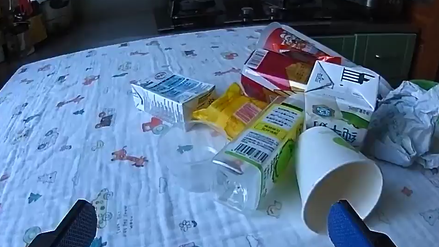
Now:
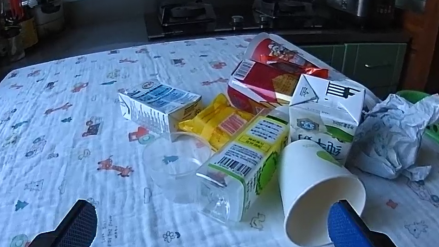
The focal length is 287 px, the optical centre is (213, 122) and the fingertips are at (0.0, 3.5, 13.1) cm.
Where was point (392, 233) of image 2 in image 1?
[407, 221]
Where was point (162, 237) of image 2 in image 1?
[179, 226]
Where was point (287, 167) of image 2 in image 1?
[303, 154]
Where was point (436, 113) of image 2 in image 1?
out of view
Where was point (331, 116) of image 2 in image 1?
[347, 102]
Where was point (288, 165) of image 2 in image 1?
[304, 151]
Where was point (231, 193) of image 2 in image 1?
[248, 180]
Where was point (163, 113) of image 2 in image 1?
[177, 103]
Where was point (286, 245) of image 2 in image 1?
[303, 233]
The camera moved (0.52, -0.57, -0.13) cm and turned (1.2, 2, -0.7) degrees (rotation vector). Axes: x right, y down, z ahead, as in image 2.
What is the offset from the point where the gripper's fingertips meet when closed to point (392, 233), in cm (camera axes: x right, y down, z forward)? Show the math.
In image 1: (407, 221)
Lens distortion: too large to triangulate
Depth by eye ≈ 22.4 cm
Right of the camera ≈ 17.5 cm
Down from the camera ≈ 10.8 cm
Offset = (right, down, depth) − fingertips = (17.5, 10.8, 22.4) − (0.0, 3.5, 13.1) = (17.5, 7.3, 9.3) cm
If I closed now, would that point be between the fingertips? no
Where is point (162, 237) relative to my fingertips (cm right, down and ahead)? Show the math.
In image 1: (179, 226)
Lens distortion: small
Without the rotation = (179, 226) rotated by (-1.2, -2, 0.7) degrees = (167, 233)
Disparity in x = 167 − 162 = 5 px, too small to triangulate
Depth by eye ≈ 24.2 cm
Right of the camera ≈ -4.6 cm
Down from the camera ≈ 10.4 cm
Offset = (right, down, depth) − fingertips = (-4.6, 10.4, 24.2) − (0.0, 3.5, 13.1) = (-4.6, 6.9, 11.1) cm
If I closed now, would that point be between the fingertips? no
